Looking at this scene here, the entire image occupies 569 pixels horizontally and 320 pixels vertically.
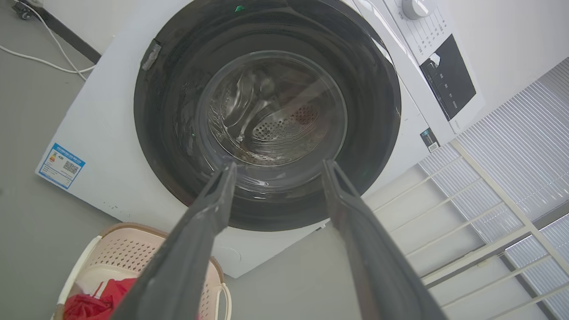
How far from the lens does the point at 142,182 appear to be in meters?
0.489

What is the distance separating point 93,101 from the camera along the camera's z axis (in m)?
0.393

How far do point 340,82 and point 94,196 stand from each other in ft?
1.996

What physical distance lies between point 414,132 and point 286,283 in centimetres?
79.0

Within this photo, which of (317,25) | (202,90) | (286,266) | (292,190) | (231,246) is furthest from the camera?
(286,266)

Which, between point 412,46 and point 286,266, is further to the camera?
point 286,266

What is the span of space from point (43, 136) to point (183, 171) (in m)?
0.459

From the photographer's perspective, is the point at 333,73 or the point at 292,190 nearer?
the point at 333,73

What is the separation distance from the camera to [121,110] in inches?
15.97

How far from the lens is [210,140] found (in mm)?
485

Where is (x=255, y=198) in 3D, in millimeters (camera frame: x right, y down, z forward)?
(-63, 105, 508)

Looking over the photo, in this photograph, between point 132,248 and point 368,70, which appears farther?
point 132,248

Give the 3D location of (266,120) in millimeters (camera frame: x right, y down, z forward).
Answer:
(-38, -75, 489)

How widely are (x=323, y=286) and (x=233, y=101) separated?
1.057 metres

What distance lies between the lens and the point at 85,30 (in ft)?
2.717

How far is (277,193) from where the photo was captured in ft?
1.702

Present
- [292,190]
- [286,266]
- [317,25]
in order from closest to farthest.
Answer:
[317,25]
[292,190]
[286,266]

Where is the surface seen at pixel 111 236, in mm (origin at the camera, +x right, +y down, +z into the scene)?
(-341, 166, 425)

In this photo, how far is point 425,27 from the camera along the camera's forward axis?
37.9 cm

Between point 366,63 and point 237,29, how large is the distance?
0.216 meters

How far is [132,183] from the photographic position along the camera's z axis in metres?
0.490

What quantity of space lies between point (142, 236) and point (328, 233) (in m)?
1.321

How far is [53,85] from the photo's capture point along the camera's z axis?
675mm
